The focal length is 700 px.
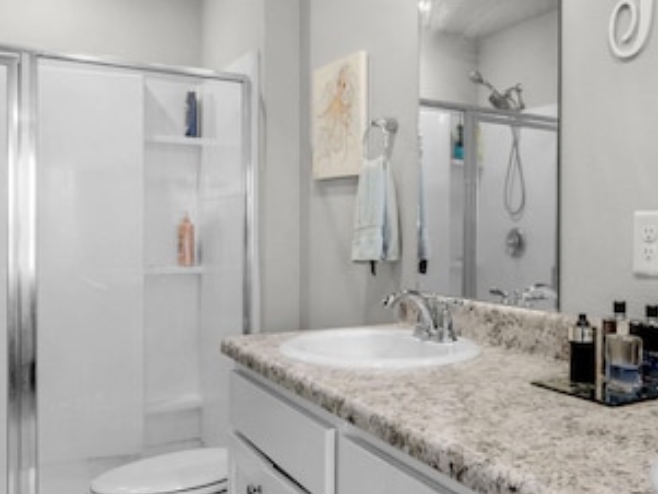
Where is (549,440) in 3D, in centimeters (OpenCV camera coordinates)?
(29, 25, 88)

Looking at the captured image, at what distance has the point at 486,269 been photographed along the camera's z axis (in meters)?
1.80

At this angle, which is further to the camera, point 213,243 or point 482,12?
point 213,243

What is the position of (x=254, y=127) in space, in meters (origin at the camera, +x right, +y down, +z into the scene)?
(-0.29, -0.49, 2.98)

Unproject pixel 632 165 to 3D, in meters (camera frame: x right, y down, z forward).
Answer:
(0.61, -0.17, 1.33)

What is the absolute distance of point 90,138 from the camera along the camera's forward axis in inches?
112

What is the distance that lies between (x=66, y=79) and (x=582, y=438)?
246 centimetres

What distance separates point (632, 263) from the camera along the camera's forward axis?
1.33 m

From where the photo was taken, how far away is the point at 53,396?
9.11 feet

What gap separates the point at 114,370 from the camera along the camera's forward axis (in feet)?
9.41

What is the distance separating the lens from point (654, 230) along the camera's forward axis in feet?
4.18

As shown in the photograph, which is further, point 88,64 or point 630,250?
point 88,64

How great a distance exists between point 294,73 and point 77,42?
125 centimetres

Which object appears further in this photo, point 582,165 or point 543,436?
point 582,165

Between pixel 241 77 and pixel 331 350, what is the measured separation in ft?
4.98

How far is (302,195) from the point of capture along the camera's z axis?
2934 mm

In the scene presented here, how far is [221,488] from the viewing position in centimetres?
213

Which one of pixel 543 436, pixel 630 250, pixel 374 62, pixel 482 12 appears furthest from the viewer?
pixel 374 62

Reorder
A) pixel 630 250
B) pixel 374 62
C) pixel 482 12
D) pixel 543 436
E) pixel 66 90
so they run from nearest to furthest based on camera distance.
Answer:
pixel 543 436 → pixel 630 250 → pixel 482 12 → pixel 374 62 → pixel 66 90

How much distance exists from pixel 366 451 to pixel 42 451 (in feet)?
6.60

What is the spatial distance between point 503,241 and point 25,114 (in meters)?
1.87

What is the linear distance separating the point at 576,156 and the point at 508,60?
349 millimetres

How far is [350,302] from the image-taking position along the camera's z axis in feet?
8.24
